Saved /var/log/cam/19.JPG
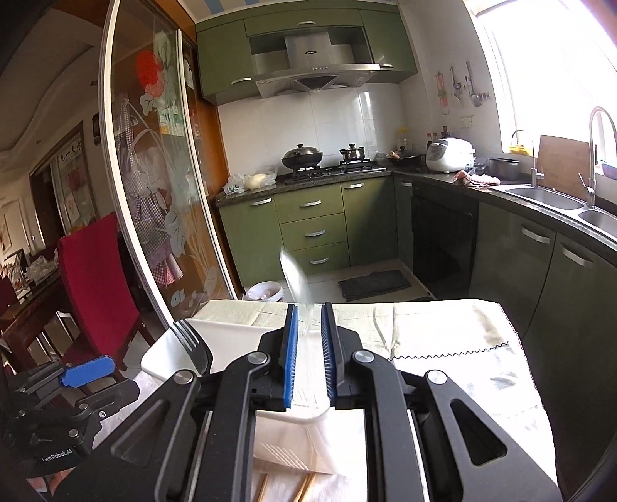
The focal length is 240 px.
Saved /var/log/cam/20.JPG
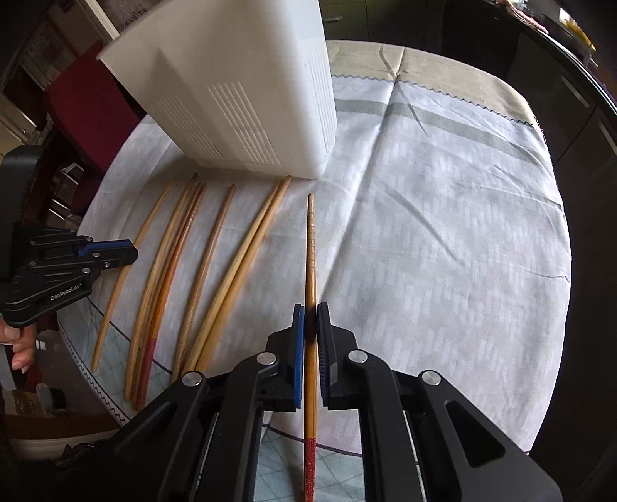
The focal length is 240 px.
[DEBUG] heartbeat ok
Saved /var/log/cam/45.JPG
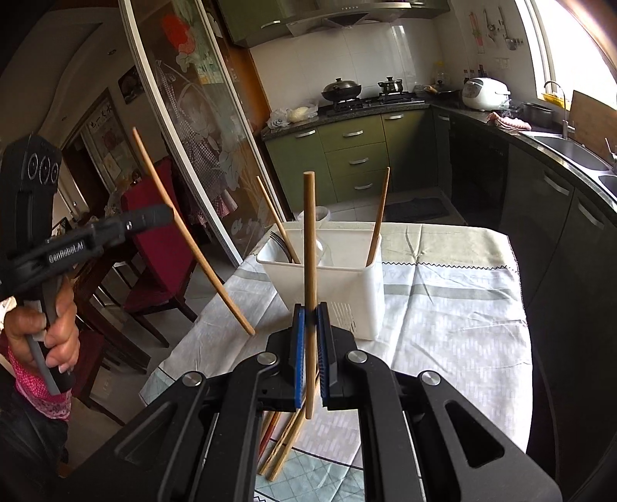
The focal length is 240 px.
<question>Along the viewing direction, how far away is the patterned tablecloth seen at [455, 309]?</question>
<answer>0.31 m</answer>
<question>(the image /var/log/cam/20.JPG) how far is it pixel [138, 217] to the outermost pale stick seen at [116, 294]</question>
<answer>0.09 m</answer>
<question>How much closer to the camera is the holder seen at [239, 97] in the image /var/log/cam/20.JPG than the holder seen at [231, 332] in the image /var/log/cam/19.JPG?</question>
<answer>0.06 m</answer>
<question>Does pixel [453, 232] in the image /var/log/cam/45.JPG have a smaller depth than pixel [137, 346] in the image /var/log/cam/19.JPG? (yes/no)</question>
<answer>yes</answer>
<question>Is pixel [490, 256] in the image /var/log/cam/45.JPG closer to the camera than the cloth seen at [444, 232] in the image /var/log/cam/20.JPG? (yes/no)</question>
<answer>no</answer>
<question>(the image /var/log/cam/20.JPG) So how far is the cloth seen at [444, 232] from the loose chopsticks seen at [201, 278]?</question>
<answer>0.18 m</answer>
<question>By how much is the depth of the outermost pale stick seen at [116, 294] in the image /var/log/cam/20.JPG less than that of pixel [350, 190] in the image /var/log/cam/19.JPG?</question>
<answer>1.41 m</answer>
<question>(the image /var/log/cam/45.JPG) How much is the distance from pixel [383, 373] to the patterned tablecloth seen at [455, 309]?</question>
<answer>0.32 m</answer>
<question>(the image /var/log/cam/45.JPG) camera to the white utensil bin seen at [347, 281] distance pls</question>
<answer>0.24 m</answer>
